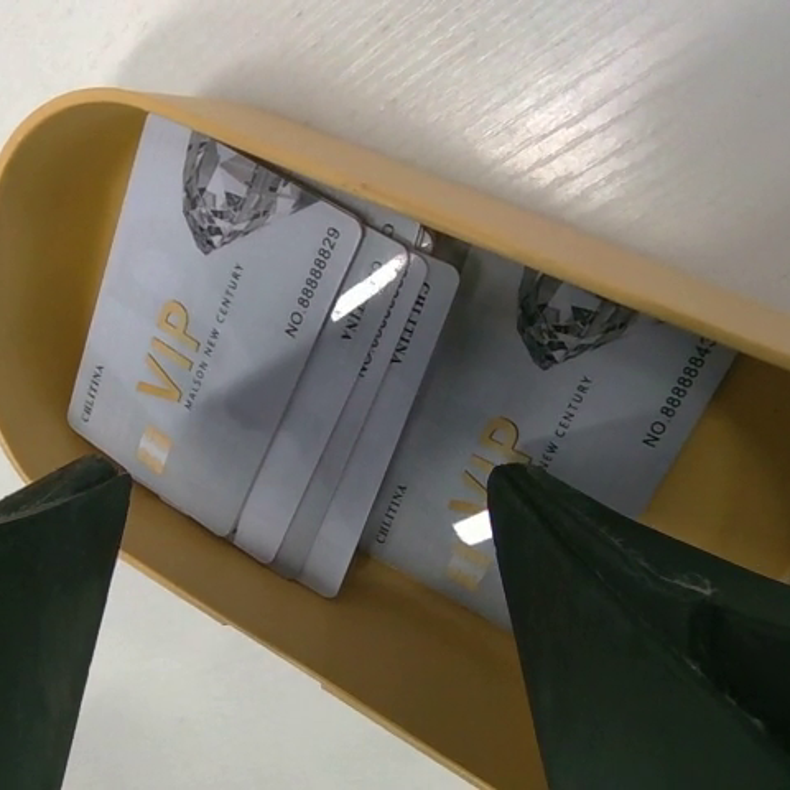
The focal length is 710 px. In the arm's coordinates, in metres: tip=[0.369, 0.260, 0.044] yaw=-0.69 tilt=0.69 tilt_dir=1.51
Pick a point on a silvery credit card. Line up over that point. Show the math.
Silvery credit card: at (232, 250)
Where the gripper would land: (334, 453)
Offset right in the picture ≈ -0.026 m
Offset up in the picture ≈ 0.044 m
Picture right, in the arm's axes = (cos(yaw), sin(yaw)) = (cos(-0.69), sin(-0.69)) = (0.771, -0.637)
Picture up, in the arm's axes = (-sin(yaw), cos(yaw)) = (0.637, 0.771)
Move = offset right × picture right + offset up × picture up = -0.026 × (0.771, -0.637) + 0.044 × (0.637, 0.771) = (0.008, 0.050) m
Target = tip + move = (0.369, 0.260) + (0.008, 0.050) = (0.377, 0.310) m
Distance to move = √(0.008² + 0.050²) = 0.051 m
Lined up to begin with (within 0.02 m)? 0.051 ≥ 0.02, so no
